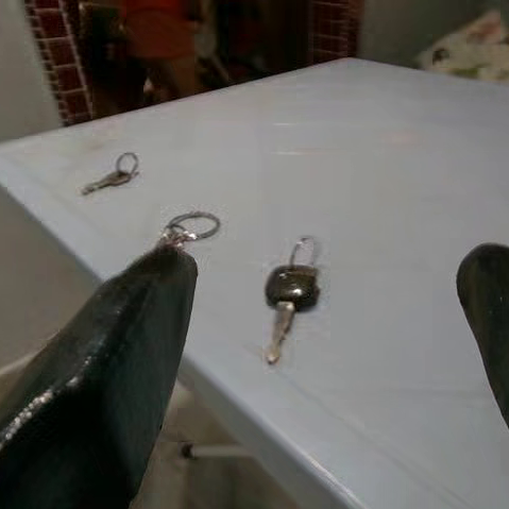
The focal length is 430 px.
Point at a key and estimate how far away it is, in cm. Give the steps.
Location: (292, 291)
Endpoints: (267, 301), (317, 300)
Apparent size = √((317 − 267)² + (301 − 300)²) = 50 px
Physical size ≈ 3.2 cm
Distance = focal length × physical size / apparent size = 430 × 3.2 / 50 = 27.5 cm
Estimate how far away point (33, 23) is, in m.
0.86
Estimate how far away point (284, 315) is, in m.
0.26
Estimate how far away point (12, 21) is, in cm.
85.5
